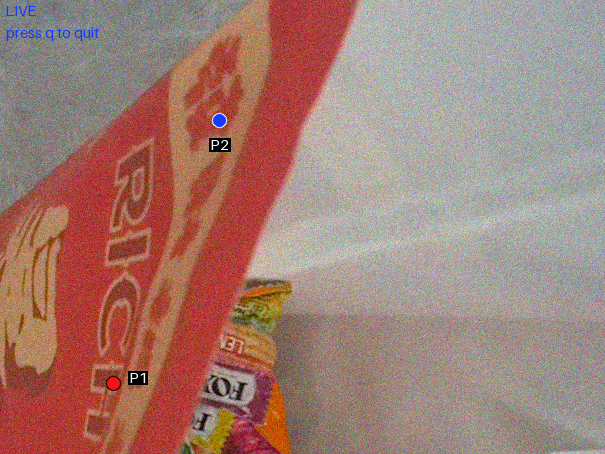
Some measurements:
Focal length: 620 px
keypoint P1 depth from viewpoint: 3.4in
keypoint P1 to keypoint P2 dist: 1.5in
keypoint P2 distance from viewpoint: 3.7in
